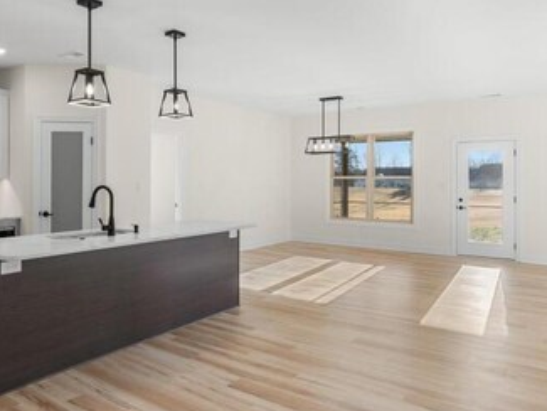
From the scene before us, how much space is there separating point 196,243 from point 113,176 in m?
2.02

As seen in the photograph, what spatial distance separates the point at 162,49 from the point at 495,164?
5.94 metres

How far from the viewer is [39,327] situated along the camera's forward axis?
3.08 metres

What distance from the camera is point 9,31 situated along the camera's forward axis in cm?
419

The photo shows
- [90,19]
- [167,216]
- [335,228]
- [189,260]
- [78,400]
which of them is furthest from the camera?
[335,228]

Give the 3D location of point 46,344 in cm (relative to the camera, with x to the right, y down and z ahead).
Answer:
(-156, 94, 312)

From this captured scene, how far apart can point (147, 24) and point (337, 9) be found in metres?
1.72

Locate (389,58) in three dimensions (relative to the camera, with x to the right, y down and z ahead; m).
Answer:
(1.34, -1.71, 5.16)

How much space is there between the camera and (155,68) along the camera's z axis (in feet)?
18.3

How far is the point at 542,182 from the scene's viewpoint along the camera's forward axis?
739 cm

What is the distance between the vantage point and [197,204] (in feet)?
25.4

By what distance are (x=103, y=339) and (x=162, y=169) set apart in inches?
166

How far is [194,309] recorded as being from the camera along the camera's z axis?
4.33m

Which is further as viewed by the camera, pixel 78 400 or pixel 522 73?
pixel 522 73

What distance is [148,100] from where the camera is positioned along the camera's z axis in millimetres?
6102

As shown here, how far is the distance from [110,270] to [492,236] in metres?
6.66

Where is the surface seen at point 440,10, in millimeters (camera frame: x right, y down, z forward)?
(1393, -1639, 3729)

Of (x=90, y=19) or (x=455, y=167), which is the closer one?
(x=90, y=19)

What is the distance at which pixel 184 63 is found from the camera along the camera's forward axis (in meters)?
5.32

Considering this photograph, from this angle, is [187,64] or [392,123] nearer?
[187,64]

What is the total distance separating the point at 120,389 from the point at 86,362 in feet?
1.82

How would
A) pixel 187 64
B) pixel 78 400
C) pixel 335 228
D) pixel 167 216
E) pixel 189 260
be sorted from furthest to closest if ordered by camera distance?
pixel 335 228 > pixel 167 216 > pixel 187 64 > pixel 189 260 > pixel 78 400

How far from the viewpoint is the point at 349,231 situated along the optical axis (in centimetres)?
930
